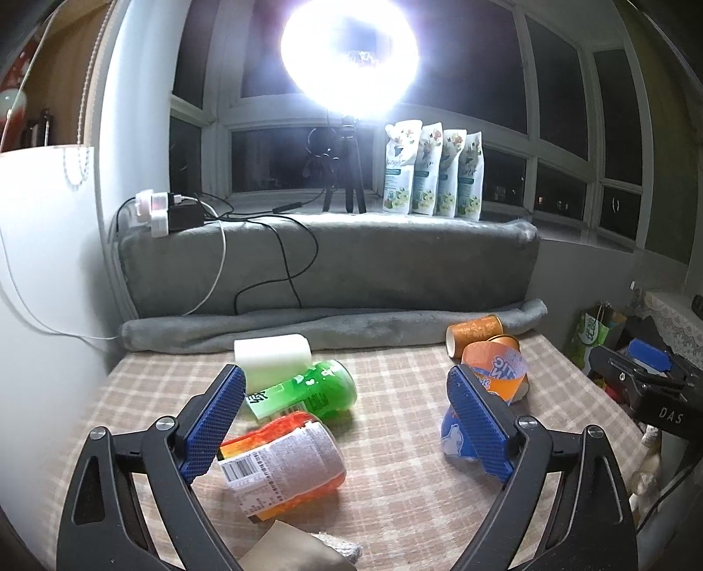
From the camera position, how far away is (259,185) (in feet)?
3.60

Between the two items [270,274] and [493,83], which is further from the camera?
[493,83]

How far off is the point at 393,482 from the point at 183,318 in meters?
0.40

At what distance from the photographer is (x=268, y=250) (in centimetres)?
40.9

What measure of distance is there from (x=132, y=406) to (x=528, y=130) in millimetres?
1879

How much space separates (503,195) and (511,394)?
1.40m

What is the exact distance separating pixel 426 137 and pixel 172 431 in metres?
0.69

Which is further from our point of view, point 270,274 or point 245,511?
point 270,274

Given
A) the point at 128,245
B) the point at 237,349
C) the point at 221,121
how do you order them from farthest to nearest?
the point at 221,121 > the point at 128,245 > the point at 237,349

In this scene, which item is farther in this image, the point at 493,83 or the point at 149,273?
the point at 493,83

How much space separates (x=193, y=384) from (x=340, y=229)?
12.88 inches

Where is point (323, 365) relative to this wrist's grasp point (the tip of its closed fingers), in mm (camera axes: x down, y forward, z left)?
(50, 174, 26)

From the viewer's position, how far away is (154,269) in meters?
0.39

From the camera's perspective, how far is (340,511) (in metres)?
0.19

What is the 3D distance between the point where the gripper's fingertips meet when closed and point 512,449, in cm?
8.8

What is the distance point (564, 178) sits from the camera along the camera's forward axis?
118.6cm

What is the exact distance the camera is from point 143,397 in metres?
0.29

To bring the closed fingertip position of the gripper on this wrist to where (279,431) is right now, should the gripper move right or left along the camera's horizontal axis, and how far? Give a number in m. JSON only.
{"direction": "left", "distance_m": 0.055}

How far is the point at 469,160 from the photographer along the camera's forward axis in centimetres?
56.9

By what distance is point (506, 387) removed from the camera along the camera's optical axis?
19.0cm

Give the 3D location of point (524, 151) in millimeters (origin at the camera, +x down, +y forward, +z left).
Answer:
(-767, 1090, -968)

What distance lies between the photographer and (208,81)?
77.2cm

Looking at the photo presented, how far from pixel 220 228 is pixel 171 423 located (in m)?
0.38

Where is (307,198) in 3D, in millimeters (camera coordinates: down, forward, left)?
(-399, 1097, 165)

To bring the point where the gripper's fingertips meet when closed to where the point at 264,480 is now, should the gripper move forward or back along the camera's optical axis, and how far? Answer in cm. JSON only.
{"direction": "forward", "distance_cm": 2.8}

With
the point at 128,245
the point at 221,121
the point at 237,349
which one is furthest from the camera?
the point at 221,121

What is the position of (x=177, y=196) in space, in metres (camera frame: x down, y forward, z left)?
(-0.177, 0.408, 0.313)
